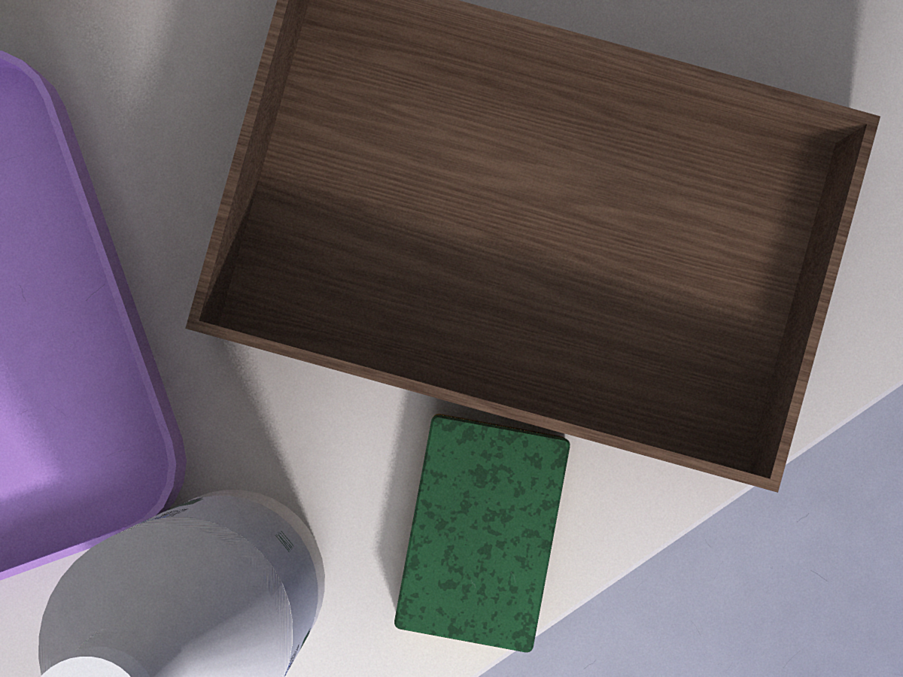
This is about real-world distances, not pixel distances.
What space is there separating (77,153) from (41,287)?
5.7cm

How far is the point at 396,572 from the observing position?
0.75 metres

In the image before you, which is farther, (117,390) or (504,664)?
(504,664)

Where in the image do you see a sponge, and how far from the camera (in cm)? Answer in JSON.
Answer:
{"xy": [482, 532], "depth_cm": 72.3}

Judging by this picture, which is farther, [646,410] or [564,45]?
[646,410]

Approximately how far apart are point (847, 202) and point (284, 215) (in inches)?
8.96

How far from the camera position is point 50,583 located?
29.64 inches

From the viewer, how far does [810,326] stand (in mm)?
696

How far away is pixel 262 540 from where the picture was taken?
62.7cm

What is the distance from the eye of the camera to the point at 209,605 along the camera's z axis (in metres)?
0.54

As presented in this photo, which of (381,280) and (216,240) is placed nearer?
(216,240)

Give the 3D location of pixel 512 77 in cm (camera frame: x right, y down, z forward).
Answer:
(2.5, -10.8, 75.4)

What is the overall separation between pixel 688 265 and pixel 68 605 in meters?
0.32

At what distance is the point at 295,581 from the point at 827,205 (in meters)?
0.27

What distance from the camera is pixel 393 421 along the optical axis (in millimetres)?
754

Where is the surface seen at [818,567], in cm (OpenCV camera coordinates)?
(27.4, 17.1, 136.1)

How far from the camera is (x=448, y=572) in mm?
723

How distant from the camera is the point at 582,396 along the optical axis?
2.464 feet
